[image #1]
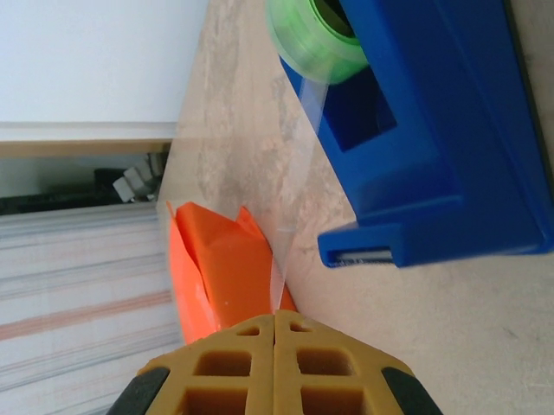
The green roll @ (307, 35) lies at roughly 4.2 inches from the camera.
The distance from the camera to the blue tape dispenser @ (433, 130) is 4.0 inches.
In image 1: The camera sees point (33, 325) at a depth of 30.3 inches.
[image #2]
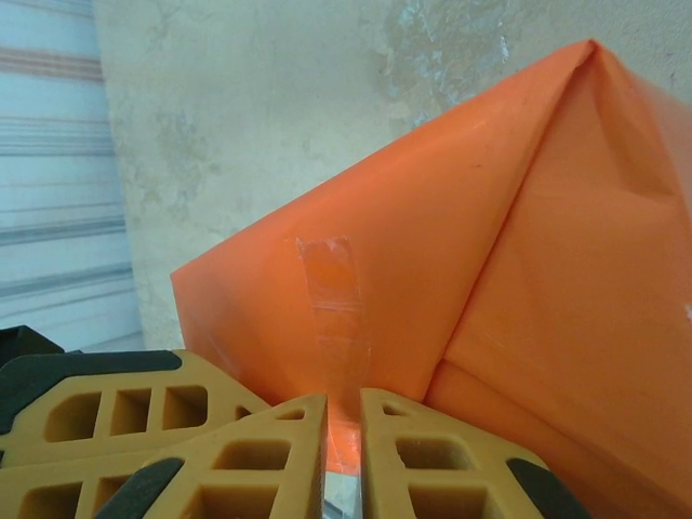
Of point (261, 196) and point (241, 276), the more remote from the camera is point (261, 196).
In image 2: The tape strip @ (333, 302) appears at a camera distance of 3.6 inches.
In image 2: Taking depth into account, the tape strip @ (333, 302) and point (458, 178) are 1.5 inches apart.
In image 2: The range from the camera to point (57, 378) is 3.9 inches.
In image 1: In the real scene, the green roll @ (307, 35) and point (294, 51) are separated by 0.3 inches, point to point.
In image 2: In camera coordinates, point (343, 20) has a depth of 10.7 inches.
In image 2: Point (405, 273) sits 3.0 inches from the camera.
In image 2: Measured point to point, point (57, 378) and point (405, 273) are 3.4 inches apart.
